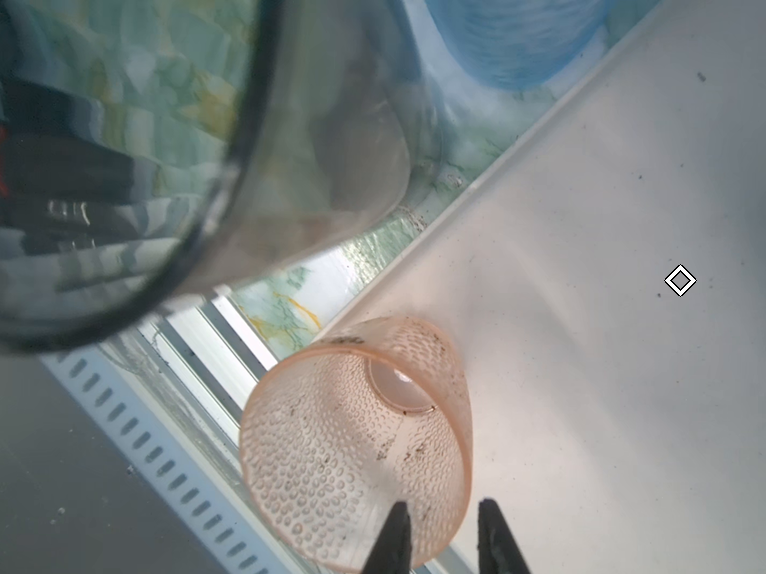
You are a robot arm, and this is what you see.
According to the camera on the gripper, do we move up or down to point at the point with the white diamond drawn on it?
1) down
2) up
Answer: 2
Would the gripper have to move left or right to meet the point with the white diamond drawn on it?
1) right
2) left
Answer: 1
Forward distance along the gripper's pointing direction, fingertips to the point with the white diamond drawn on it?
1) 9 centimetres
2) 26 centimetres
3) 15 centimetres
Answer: 1
